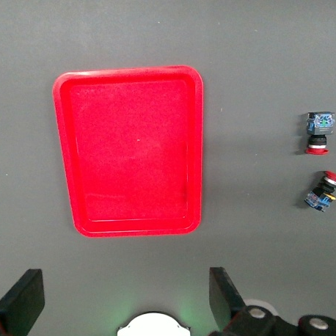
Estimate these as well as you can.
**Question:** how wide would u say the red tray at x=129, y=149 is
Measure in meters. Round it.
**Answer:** 0.27 m

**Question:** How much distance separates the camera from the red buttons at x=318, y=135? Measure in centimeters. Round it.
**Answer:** 53 cm

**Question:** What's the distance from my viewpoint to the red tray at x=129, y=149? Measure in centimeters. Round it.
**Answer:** 56 cm

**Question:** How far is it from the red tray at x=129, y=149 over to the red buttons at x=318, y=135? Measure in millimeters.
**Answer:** 361 mm

